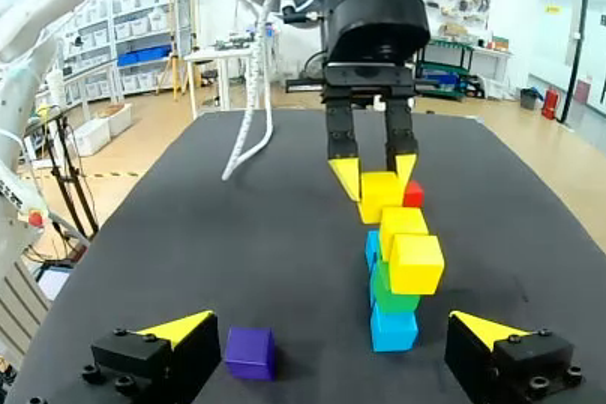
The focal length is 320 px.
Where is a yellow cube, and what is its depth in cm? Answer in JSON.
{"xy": [416, 265], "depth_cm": 19.2}
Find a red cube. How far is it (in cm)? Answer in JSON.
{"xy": [416, 194], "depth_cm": 37.7}
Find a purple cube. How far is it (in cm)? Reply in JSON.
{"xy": [249, 355], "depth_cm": 19.1}
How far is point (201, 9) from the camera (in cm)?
340.2
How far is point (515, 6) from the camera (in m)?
3.572
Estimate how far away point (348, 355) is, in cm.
22.8
